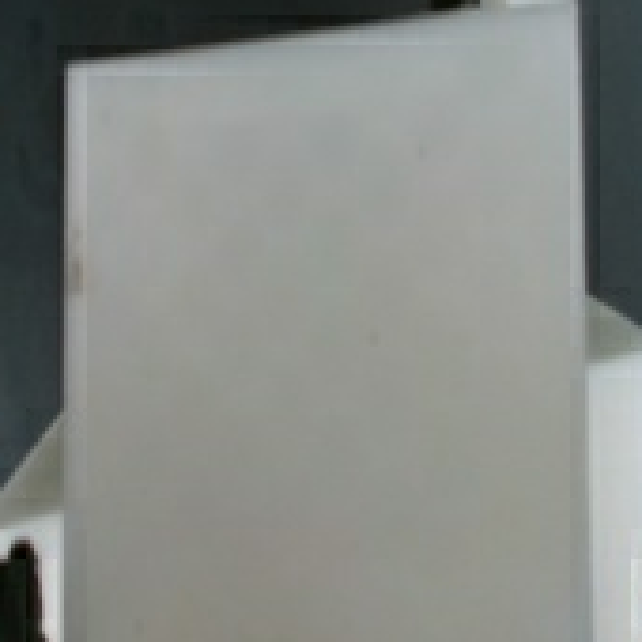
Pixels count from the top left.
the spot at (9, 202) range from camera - 22.6 centimeters
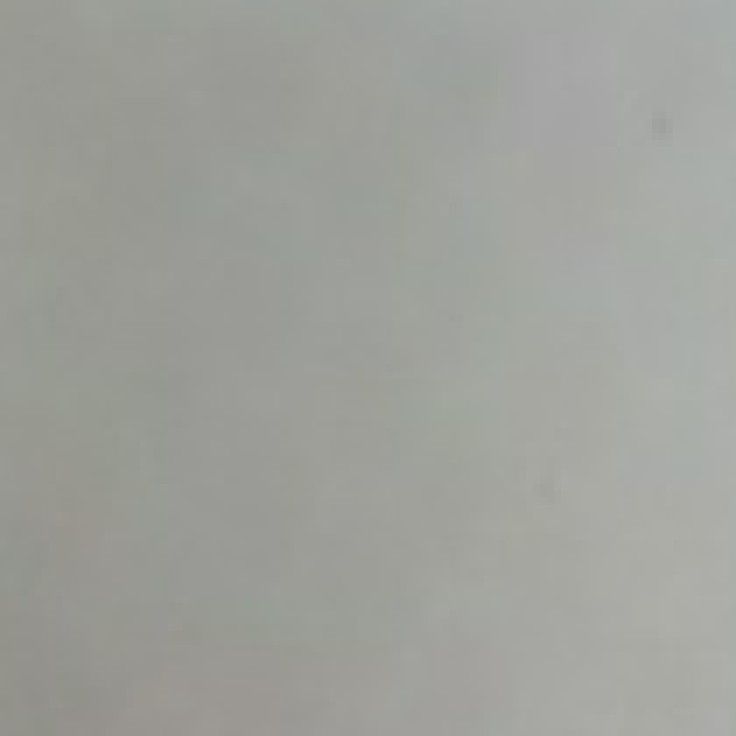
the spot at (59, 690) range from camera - 6.8 centimeters
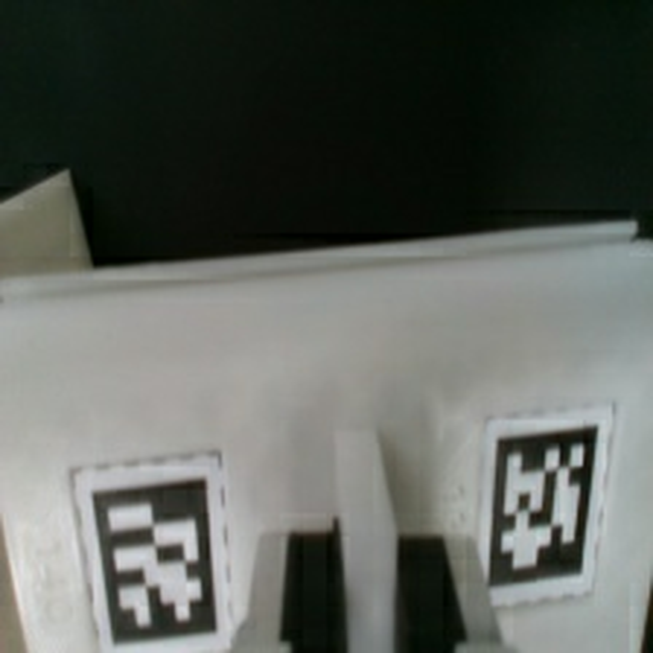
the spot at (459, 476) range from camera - 8.7 centimeters
